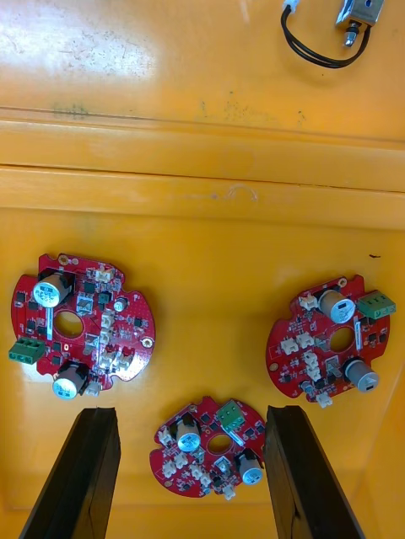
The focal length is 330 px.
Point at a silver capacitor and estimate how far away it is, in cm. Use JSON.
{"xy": [335, 306], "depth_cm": 18.9}
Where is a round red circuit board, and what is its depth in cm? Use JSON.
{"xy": [252, 433], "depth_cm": 25.1}
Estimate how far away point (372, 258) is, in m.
0.208
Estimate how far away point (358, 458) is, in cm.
27.7
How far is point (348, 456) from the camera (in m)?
0.275
